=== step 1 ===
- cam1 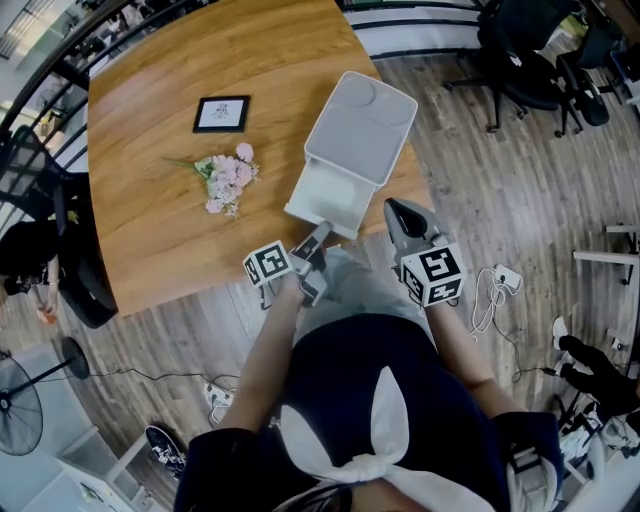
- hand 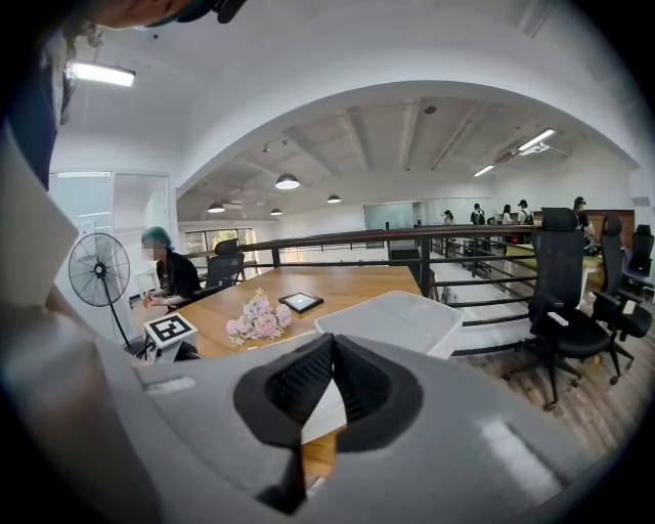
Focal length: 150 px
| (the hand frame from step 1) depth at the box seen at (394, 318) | 0.9 feet |
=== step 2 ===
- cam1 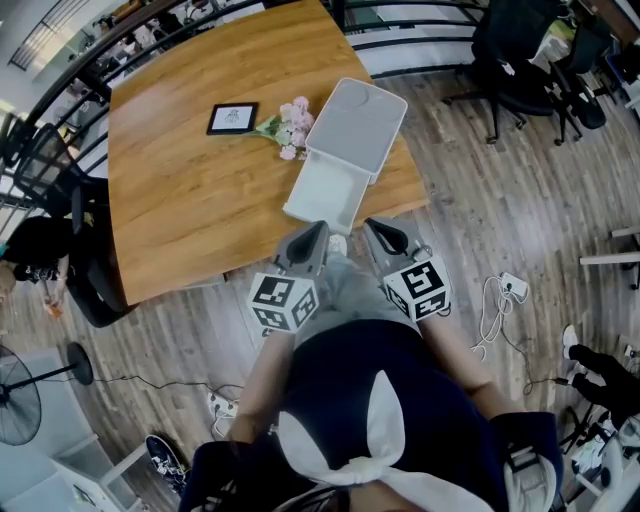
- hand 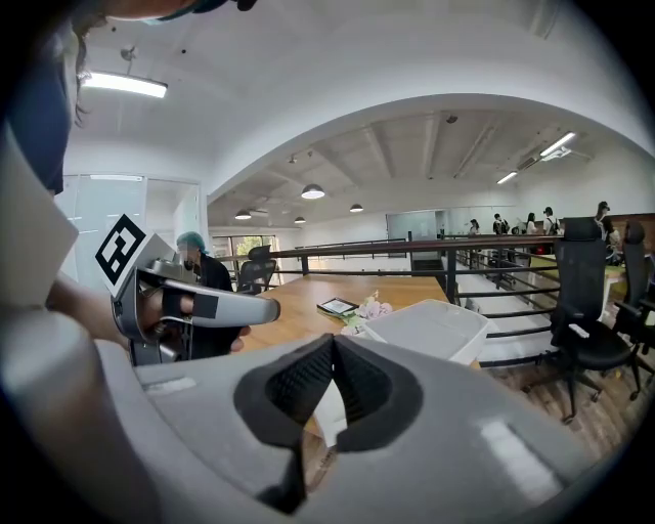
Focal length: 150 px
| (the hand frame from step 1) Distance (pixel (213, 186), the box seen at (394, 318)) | 19.7 feet |
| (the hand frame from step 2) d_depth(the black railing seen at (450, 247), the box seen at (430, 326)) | 2.0 feet |
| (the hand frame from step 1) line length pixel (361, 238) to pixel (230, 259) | 4.3 feet |
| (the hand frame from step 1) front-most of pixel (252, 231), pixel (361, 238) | Pixel (361, 238) |
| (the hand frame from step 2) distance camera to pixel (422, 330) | 1.0 feet |
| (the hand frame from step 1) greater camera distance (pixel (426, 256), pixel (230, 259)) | Pixel (230, 259) |
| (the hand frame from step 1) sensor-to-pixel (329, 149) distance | 11.8 feet |
